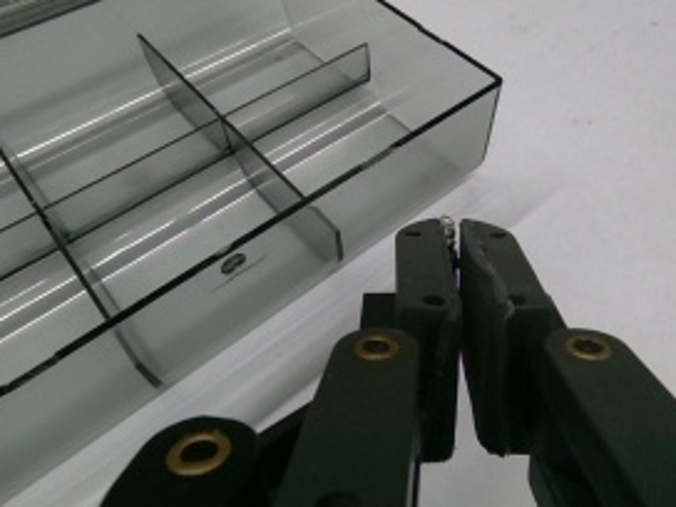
- How far from the camera would you say the surface at <388, 45> is, in millimeters? Number only.
= 184
- How far from the camera would you say the surface at <652, 162> is, in millimeters? Number only.
= 185
- How far from the camera would you say the surface at <456, 3> is, in millimeters? Number only.
= 250
- How far from the camera would you say the surface at <264, 475> is, in millimeters? Number only.
= 66
- How far from the camera would you say the surface at <396, 23> is, in millimeters? Number only.
= 173
- How far from the camera would you say the surface at <627, 311> is, in millimeters? Number only.
= 153
- I'd like the distance from the camera to the surface at <344, 391>. (Unit: millimeters) Number only.
= 66
